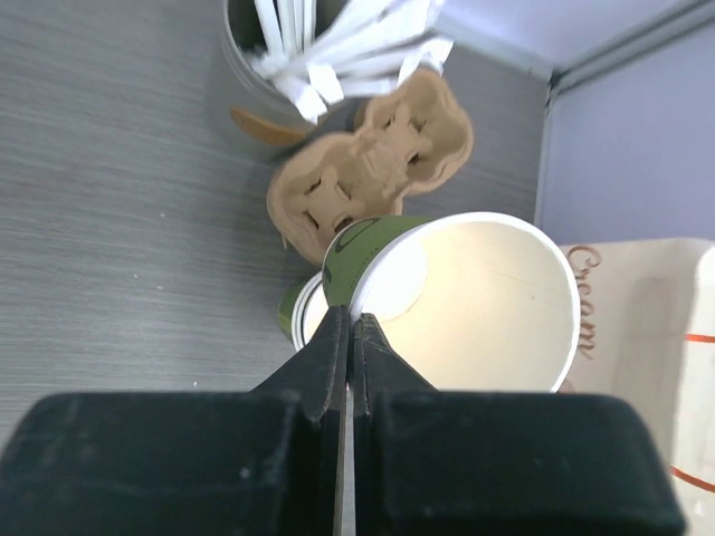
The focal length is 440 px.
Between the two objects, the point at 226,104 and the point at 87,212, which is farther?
the point at 87,212

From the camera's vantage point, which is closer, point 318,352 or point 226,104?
point 318,352

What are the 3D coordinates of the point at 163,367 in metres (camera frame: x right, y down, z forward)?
(-0.171, 0.088, 0.381)

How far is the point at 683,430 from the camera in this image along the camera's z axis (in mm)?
252

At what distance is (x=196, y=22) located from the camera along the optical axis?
15.59 inches

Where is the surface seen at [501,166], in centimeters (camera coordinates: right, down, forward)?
(17.3, -12.3, 53.2)

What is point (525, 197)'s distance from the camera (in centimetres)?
54.7

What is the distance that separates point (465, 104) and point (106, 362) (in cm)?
45.8

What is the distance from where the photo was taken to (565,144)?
569 mm

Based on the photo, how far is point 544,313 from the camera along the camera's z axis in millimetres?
162

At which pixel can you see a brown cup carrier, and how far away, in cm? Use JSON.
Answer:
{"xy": [369, 168], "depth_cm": 39.2}

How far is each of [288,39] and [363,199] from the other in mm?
162

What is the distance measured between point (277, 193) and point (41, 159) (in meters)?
0.191

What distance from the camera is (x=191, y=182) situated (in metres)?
0.393

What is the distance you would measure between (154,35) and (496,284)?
0.377 metres

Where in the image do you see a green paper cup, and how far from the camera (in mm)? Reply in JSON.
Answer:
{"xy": [480, 295], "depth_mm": 189}

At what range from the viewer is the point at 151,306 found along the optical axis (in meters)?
0.378

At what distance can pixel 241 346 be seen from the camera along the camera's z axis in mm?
408

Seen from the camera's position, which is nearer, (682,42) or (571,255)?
(571,255)
